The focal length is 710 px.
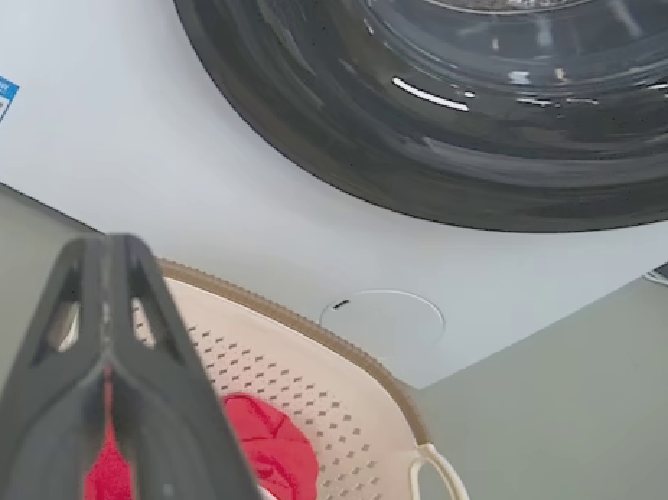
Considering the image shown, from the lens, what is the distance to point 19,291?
567 millimetres

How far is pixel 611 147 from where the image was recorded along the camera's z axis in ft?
1.930

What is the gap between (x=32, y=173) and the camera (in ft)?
1.895

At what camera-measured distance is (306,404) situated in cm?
66.3

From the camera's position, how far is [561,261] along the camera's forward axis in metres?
0.708

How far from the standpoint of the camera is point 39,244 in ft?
1.989

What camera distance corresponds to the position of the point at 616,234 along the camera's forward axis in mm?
682

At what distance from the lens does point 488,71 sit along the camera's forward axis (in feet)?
1.856
